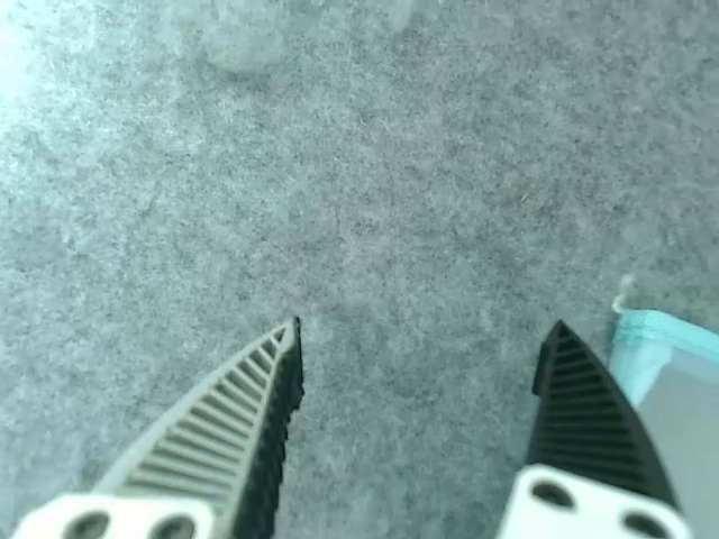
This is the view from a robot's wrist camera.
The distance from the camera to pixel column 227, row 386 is 0.102 meters.
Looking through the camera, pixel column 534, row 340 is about 0.184 meters away.
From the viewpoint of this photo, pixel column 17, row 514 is 0.145 meters away.
